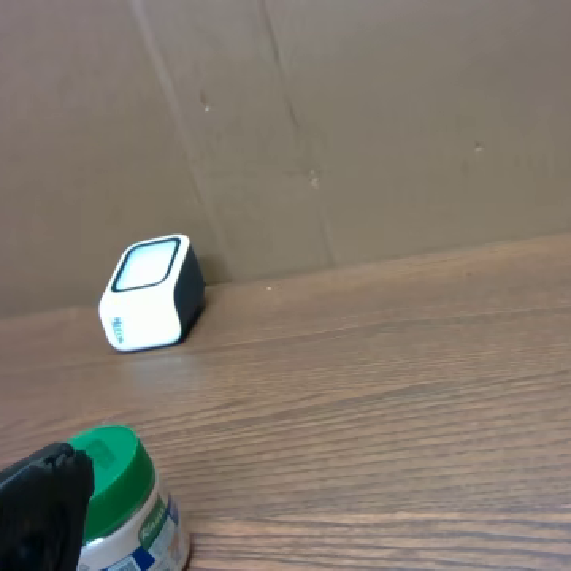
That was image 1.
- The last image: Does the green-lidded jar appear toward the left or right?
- left
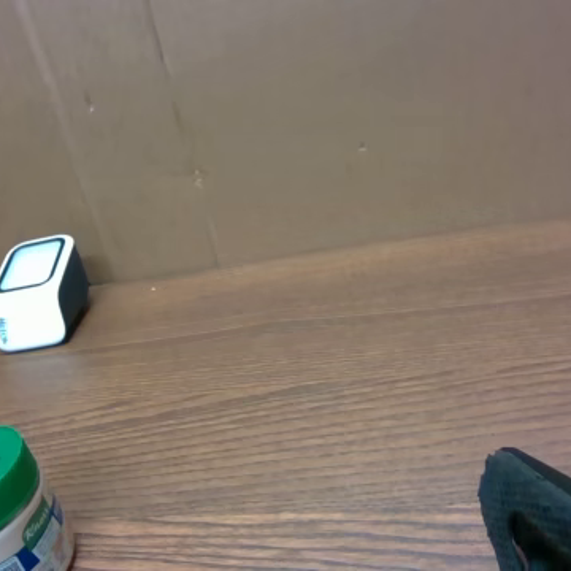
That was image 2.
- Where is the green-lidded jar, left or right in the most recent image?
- left
